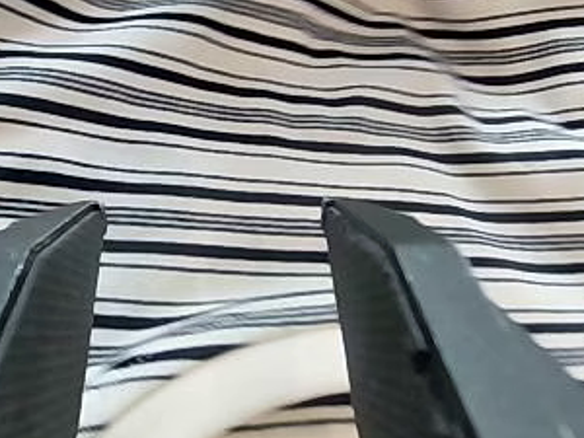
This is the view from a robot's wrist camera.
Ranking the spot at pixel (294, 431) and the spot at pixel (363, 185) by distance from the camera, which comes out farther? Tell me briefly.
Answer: The spot at pixel (363, 185), it's more distant.
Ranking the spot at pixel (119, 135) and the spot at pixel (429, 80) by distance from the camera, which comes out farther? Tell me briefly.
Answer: The spot at pixel (429, 80), it's more distant.
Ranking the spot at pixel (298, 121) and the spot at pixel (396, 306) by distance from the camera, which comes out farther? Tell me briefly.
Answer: The spot at pixel (298, 121), it's more distant.
